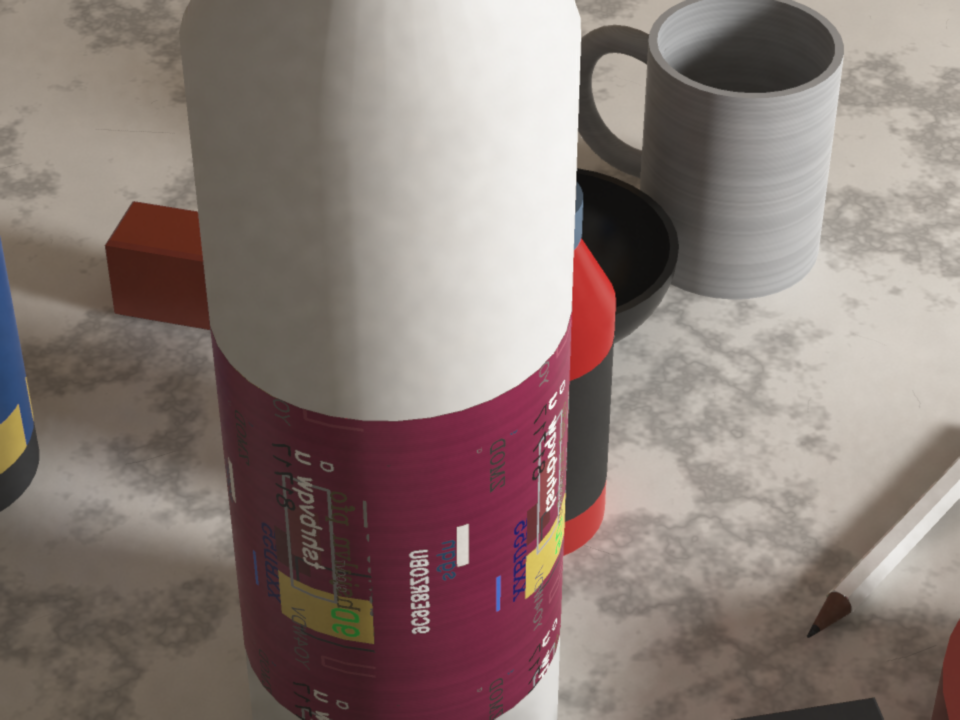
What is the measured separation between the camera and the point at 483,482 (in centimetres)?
51.7

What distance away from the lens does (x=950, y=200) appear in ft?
2.677

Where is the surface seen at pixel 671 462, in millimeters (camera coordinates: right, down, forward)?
(62, 33, 709)

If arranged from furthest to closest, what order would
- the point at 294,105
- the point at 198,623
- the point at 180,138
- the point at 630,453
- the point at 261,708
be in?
the point at 180,138 → the point at 630,453 → the point at 198,623 → the point at 261,708 → the point at 294,105

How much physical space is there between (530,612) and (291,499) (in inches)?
3.07

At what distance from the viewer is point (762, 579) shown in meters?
0.670

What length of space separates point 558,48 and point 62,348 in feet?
1.104

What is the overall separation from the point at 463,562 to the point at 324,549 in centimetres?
3.4

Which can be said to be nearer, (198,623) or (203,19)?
(203,19)

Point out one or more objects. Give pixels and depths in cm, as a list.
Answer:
- block (158,266): 74.4 cm

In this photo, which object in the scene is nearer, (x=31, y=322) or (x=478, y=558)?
(x=478, y=558)

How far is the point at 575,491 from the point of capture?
66.2cm

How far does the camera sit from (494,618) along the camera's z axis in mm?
551

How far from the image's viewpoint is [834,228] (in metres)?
0.803

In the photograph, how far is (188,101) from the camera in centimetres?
47.5

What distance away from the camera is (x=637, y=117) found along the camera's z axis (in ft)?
2.811

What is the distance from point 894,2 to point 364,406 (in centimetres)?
49.9

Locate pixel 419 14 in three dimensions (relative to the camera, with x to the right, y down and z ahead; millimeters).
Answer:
(-12, -70, 440)
